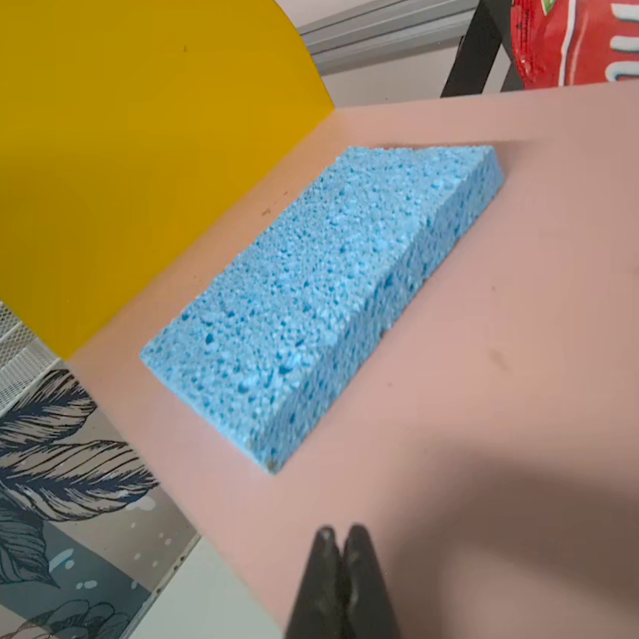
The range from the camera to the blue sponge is 149 millimeters.
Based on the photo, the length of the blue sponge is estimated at 115 millimeters.
